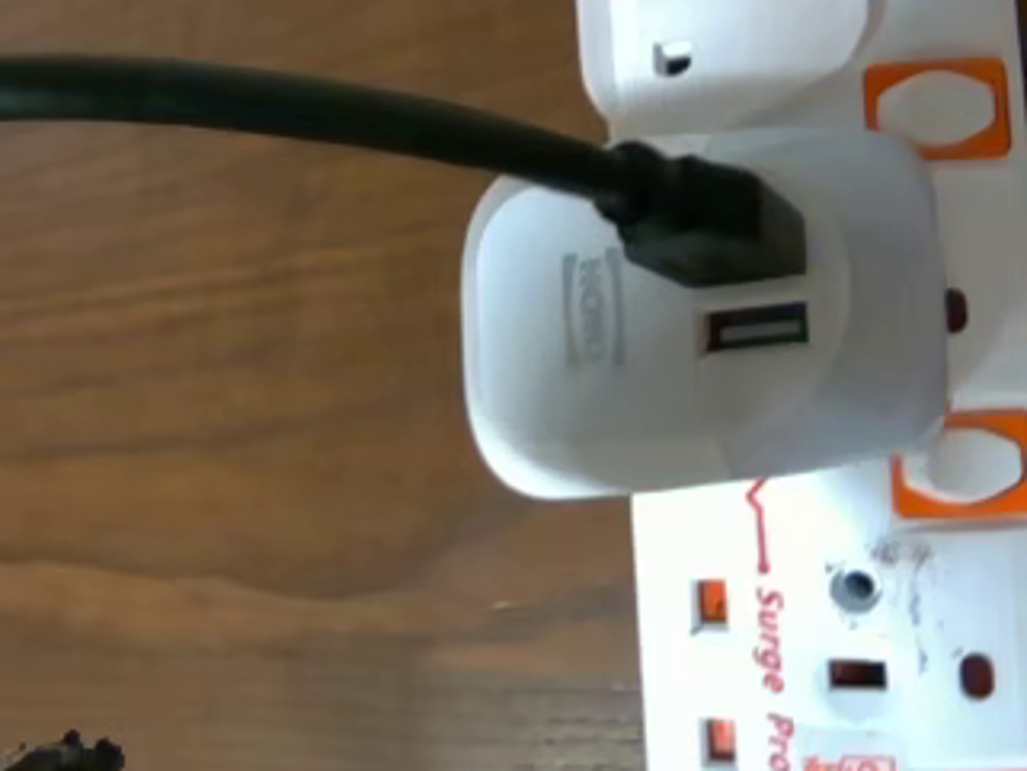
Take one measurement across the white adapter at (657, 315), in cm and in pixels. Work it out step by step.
Real size ~ 6.5 cm
Endpoints: (464, 338), (940, 282)
Size in pixels = sqrt((940 - 464)**2 + (338 - 282)**2) = 479 px
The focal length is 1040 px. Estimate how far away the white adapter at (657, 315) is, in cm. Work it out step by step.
Depth = focal length * real size / size in pixels = 1040 * 6.5 / 479 = 14.1 cm
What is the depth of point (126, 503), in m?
0.248
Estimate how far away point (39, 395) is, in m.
0.260
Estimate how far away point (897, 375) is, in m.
0.130
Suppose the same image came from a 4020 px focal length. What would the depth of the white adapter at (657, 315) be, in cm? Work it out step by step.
Depth = focal length * real size / size in pixels = 4020 * 6.5 / 479 = 54.6 cm
